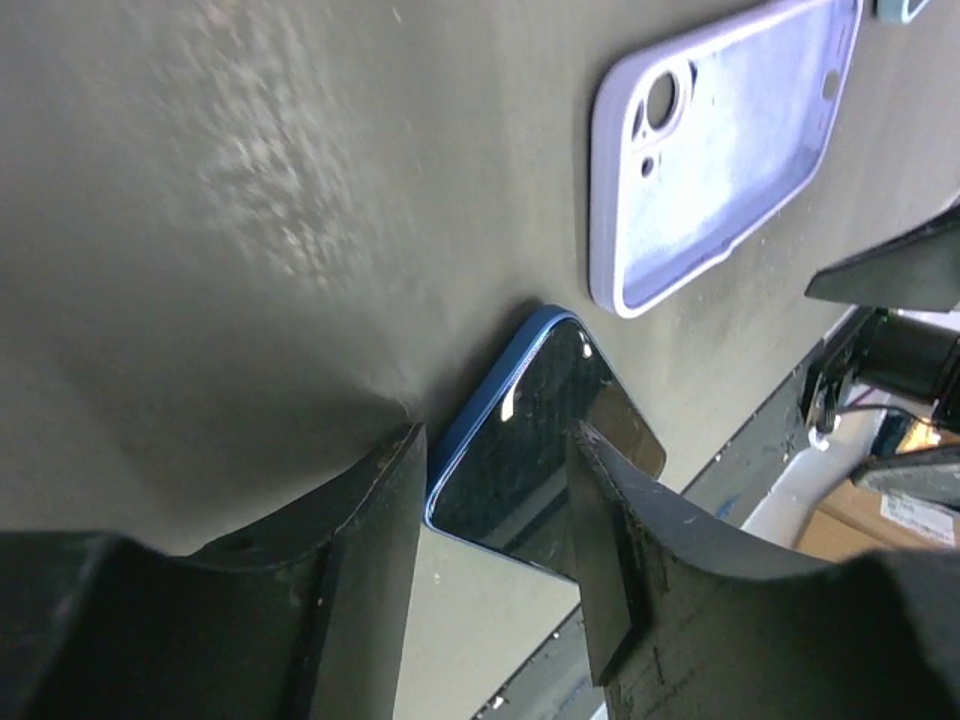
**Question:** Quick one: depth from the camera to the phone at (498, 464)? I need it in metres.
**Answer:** ~0.168 m.

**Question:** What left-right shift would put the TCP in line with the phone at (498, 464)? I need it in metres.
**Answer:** 0.002 m right.

